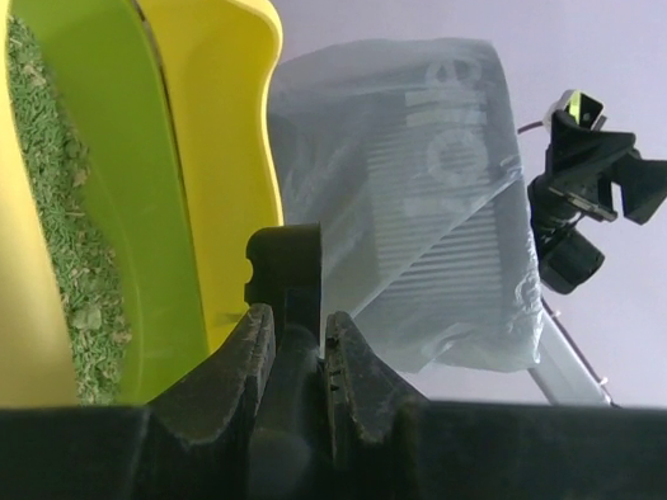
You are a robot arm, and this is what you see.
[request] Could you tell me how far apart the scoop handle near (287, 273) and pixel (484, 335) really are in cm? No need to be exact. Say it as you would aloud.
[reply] twenty-five centimetres
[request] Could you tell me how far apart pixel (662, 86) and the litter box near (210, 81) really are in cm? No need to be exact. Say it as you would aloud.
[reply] eighty-one centimetres
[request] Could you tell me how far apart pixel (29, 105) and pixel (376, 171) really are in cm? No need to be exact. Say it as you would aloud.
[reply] twenty-two centimetres
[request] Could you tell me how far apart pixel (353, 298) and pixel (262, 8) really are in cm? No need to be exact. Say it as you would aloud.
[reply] twenty centimetres
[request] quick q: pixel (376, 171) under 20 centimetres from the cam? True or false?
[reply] false
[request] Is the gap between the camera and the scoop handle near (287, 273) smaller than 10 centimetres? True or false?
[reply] false
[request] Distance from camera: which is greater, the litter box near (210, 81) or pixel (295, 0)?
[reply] pixel (295, 0)
